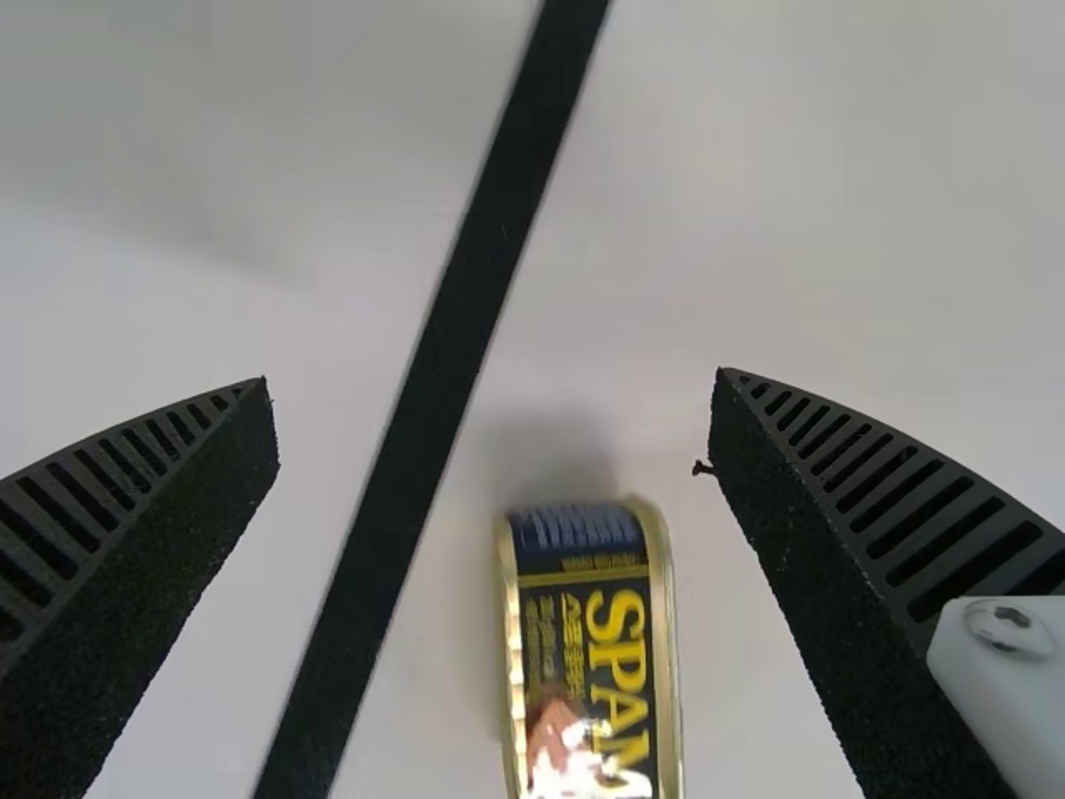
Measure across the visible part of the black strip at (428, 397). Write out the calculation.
Physical span ≈ 2.2 cm
Edge pixels: (402, 388), (463, 410)
Apparent span = √((463 − 402)² + (410 − 388)²) = 65 px
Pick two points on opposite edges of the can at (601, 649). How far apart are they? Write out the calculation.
Physical span ≈ 5.0 cm
Edge pixels: (505, 653), (675, 646)
Apparent span = √((675 − 505)² + (653 − 646)²) = 170 px
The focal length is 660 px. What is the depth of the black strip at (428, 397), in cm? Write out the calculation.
Depth = focal length × physical span ÷ apparent span = 660 × 2.2 ÷ 65 = 22.3 cm
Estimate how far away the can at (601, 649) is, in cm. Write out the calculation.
Depth = focal length × physical span ÷ apparent span = 660 × 5.0 ÷ 170 = 19.4 cm
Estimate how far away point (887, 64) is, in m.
0.262
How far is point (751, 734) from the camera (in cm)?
25.1
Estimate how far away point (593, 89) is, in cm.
24.0
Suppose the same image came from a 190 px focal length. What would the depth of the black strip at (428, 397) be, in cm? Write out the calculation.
Depth = focal length × physical span ÷ apparent span = 190 × 2.2 ÷ 65 = 6.4 cm
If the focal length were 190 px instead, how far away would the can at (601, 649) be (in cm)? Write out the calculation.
Depth = focal length × physical span ÷ apparent span = 190 × 5.0 ÷ 170 = 5.6 cm
